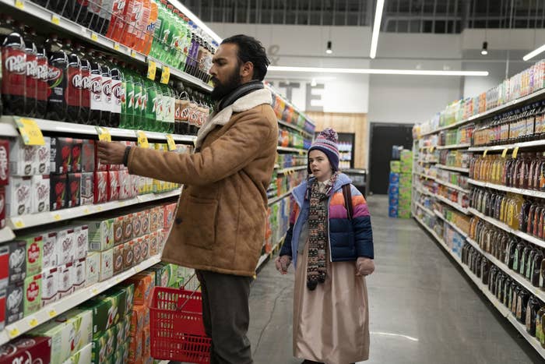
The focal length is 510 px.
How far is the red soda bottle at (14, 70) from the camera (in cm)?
185.4
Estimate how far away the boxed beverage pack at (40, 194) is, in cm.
203.1
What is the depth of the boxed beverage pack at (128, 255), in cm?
287.9
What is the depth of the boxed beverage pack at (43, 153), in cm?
204.9
